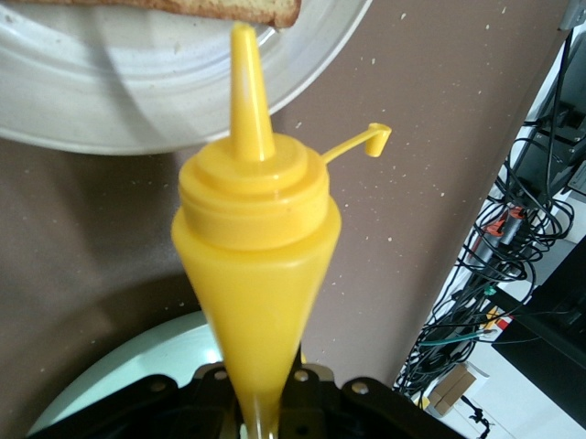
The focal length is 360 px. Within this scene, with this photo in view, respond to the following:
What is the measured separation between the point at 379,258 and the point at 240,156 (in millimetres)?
339

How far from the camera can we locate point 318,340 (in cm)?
41.5

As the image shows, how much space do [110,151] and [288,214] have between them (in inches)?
3.17

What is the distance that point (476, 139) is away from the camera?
385 millimetres

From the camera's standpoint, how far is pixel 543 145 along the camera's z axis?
1.634ft

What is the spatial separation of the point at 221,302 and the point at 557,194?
67.6 cm

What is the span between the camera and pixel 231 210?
7.5 centimetres

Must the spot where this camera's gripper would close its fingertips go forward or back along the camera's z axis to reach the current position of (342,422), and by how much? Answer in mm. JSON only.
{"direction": "back", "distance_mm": 58}

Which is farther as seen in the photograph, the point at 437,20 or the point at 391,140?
the point at 391,140

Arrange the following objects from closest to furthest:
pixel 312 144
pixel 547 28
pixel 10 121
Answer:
pixel 10 121 < pixel 312 144 < pixel 547 28

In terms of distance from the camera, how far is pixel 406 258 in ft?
1.490

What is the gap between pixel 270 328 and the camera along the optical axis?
0.302ft

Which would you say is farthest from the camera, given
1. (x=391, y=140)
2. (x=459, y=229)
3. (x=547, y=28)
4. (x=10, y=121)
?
(x=459, y=229)

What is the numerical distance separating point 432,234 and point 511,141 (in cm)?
15.8

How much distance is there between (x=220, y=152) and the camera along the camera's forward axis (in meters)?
0.083

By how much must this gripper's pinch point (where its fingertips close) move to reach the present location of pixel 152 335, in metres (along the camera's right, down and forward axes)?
(-0.071, 0.005, 0.037)

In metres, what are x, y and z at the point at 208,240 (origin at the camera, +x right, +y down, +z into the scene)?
(-0.019, 0.004, 0.079)

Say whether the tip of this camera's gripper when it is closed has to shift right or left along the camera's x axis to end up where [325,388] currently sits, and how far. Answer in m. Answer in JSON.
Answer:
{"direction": "right", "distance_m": 0.021}

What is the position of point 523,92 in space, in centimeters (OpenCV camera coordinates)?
(25.9, -14.6, 39.8)

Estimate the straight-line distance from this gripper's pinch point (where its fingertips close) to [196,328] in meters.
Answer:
0.067

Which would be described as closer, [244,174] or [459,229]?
[244,174]

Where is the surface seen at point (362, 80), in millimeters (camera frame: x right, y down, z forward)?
(42, -88, 223)

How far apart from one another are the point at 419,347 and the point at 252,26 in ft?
2.923

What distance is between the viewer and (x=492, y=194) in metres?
0.541

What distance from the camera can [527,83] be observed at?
39.1 centimetres

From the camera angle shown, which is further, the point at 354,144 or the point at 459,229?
the point at 459,229

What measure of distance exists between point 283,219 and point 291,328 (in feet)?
0.115
